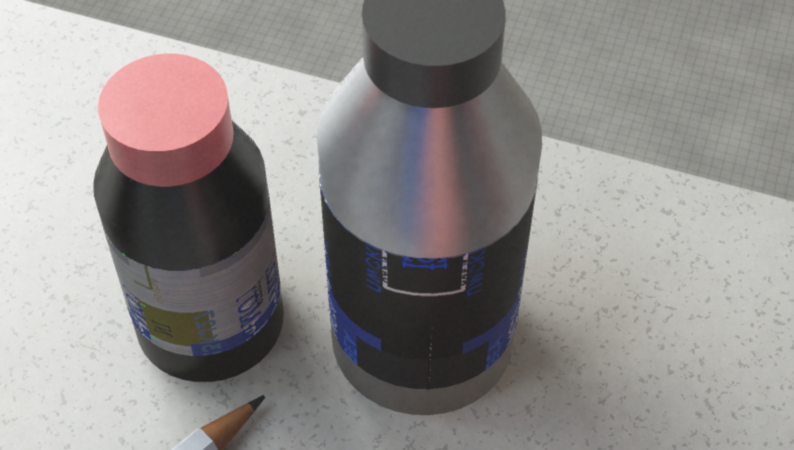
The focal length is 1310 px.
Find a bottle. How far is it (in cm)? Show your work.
Position in the image: (187, 219)
Edge pixels: (107, 240), (268, 194)
Span in the image = sqrt((268 - 107)^2 + (240 - 194)^2) = 167 px
Physical span ≈ 4.1 cm
Distance = focal length * physical span / span in the image = 1310 * 4.1 / 167 = 32.2 cm
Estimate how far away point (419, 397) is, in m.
0.354
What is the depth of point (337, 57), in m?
1.317
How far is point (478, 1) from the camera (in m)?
0.275
